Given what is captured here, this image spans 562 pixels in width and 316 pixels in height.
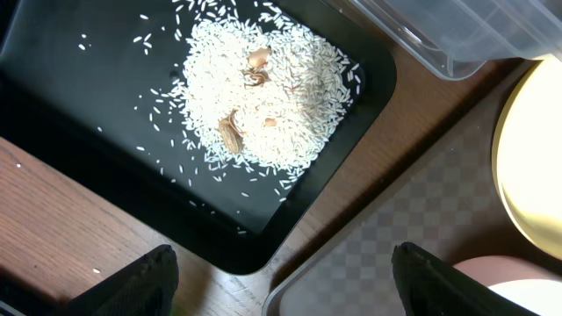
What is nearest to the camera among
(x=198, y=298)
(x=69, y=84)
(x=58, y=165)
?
(x=58, y=165)

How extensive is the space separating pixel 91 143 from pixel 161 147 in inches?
2.32

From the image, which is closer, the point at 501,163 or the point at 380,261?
the point at 501,163

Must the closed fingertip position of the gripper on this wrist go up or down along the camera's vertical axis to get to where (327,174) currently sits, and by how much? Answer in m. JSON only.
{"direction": "up", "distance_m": 0.023}

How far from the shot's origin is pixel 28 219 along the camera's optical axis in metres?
0.257

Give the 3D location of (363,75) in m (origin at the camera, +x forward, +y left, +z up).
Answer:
(0.210, -0.059, 0.061)

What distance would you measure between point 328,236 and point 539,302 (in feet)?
0.532

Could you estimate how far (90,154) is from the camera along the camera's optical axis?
0.229 metres

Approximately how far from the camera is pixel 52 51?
8.60 inches

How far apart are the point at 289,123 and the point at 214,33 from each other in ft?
0.279

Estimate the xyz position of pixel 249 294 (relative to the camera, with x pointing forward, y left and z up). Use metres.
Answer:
(0.265, 0.031, -0.127)

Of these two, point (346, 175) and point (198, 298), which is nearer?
point (346, 175)

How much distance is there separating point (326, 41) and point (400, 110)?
0.076 m

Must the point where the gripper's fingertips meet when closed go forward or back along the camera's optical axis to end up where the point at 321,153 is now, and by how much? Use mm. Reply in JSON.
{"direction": "forward", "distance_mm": 132}

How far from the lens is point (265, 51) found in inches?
8.15

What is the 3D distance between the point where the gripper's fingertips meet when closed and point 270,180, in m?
0.139

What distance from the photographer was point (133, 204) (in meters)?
0.209

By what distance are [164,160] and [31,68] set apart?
0.126 meters

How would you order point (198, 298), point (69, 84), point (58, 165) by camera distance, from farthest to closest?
point (198, 298), point (69, 84), point (58, 165)

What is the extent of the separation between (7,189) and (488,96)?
1.325 feet

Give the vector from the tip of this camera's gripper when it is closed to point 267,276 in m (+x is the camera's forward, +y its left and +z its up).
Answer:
(0.164, 0.013, -0.074)

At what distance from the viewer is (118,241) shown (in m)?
0.259

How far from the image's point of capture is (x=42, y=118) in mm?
229

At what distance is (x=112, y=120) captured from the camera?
22.8cm

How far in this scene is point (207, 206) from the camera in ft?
0.791

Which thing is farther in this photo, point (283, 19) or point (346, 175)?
point (346, 175)

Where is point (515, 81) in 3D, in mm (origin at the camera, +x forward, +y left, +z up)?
(202, -167, 55)
